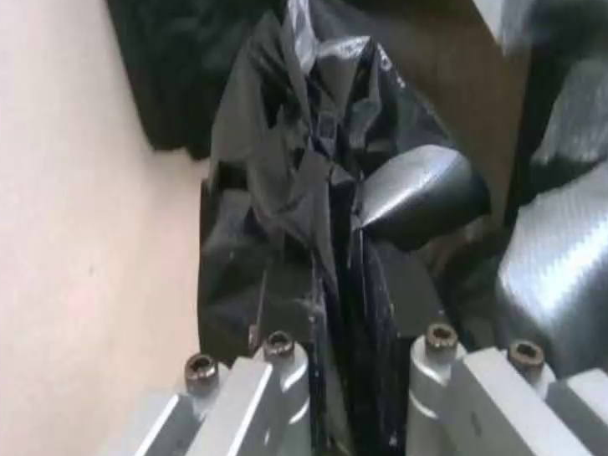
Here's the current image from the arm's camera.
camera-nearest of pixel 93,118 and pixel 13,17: Pixel 13,17
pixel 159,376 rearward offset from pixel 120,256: 84 millimetres
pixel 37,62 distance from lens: 353 millimetres
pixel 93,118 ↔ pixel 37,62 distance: 57 millimetres
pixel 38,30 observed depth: 347 millimetres
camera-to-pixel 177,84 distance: 379 millimetres
